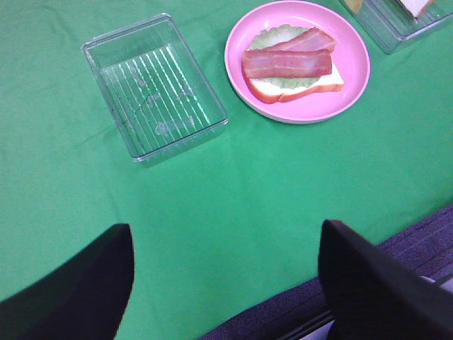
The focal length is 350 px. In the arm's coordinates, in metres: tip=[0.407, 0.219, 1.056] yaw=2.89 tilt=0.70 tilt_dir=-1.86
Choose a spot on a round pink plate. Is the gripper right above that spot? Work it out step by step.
Round pink plate: at (315, 108)
Where the gripper would land: (209, 267)
Offset right in the picture ≈ 0.148 m
Offset up in the picture ≈ 0.222 m
Picture right, in the arm's axes = (cos(yaw), sin(yaw)) = (cos(2.89), sin(2.89)) = (-0.969, 0.249)
Picture up, in the arm's axes = (-sin(yaw), cos(yaw)) = (-0.249, -0.969)
Move = offset right · picture right + offset up · picture up = 0.148 · (-0.969, 0.249) + 0.222 · (-0.249, -0.969) = (-0.199, -0.178) m
Target = tip + move = (0.407, 0.219) + (-0.199, -0.178) = (0.208, 0.041) m
Distance to move = √((-0.199)² + (-0.178)²) = 0.267 m
Lined up (within 0.02 m)? 0.267 ≥ 0.02, so no
